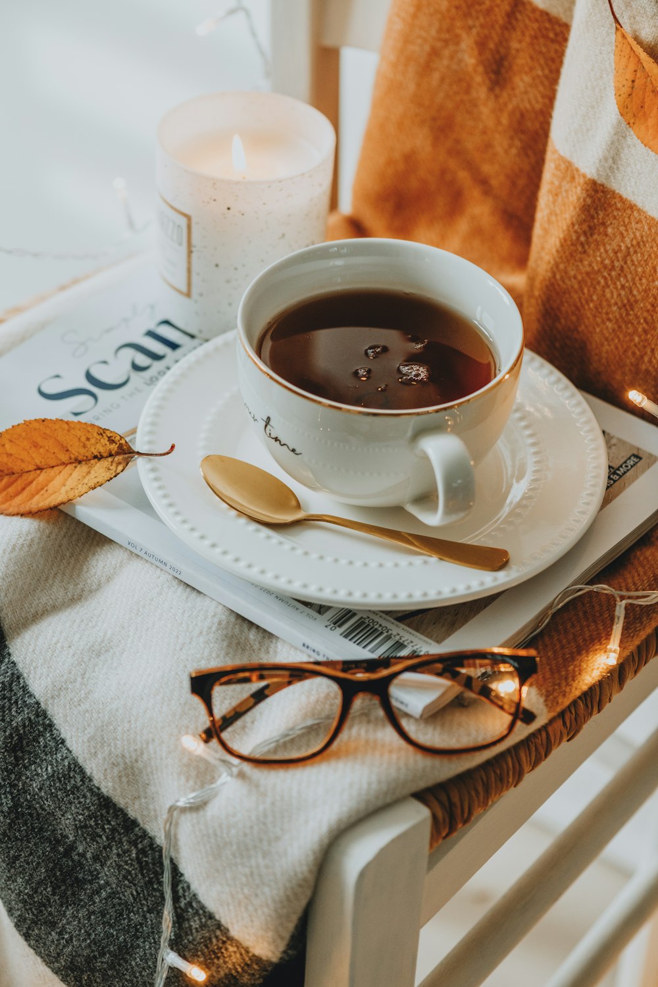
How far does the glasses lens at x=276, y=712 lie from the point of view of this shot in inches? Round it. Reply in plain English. I'd say 21 inches.
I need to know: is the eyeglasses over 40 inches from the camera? nope
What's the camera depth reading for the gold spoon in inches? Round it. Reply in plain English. 22 inches.
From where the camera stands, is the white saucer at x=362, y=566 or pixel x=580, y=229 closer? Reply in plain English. That would be the white saucer at x=362, y=566.
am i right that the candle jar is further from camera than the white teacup yep
